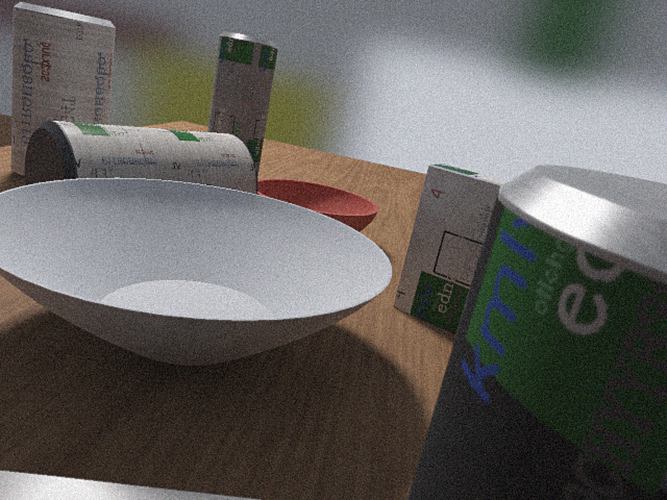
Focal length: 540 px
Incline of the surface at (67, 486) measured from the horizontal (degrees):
0°
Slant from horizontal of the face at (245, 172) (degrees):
63°
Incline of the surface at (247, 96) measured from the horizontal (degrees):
90°
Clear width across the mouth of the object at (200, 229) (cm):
16 cm
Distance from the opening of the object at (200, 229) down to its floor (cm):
4 cm
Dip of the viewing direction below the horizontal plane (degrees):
18°
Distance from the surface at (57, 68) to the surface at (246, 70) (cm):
16 cm
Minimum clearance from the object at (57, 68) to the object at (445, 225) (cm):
26 cm
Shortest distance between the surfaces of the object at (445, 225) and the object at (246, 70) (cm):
25 cm
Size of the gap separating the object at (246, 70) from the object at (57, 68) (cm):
10 cm
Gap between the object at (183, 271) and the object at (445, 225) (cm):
4 cm
